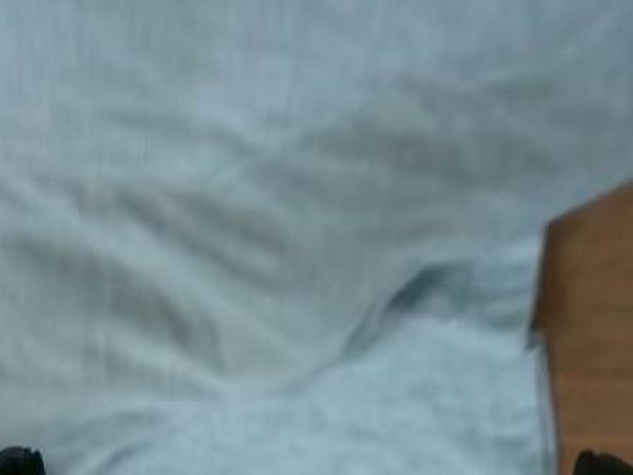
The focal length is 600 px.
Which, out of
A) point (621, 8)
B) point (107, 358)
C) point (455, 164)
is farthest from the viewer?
point (107, 358)

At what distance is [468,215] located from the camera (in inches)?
8.12

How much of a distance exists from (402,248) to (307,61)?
0.243ft

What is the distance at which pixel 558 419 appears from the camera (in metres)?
0.22

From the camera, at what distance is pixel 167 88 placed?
0.23m

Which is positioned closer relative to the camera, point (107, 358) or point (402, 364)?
point (402, 364)

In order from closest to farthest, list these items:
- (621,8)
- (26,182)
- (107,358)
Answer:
(621,8)
(26,182)
(107,358)

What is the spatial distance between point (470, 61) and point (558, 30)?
2.7 cm

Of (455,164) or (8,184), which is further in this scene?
(8,184)

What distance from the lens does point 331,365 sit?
0.801 feet

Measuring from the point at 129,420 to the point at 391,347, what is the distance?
145 mm

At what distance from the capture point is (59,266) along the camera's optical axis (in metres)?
0.27

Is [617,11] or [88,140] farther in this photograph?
[88,140]

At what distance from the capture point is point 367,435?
0.25 m

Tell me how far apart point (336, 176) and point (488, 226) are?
5.6cm

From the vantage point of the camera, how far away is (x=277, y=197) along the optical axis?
0.23m

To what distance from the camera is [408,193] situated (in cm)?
21.1

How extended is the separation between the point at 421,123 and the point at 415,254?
0.05 metres

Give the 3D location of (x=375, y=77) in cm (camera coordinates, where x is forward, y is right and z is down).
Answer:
(20.1, 2.0, -5.3)

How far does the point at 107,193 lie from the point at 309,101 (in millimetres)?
98

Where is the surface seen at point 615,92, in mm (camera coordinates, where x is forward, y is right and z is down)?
(181, 90, -43)

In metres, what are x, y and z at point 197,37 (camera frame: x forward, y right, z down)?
(0.216, -0.043, -0.072)

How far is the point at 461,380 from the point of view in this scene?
228mm
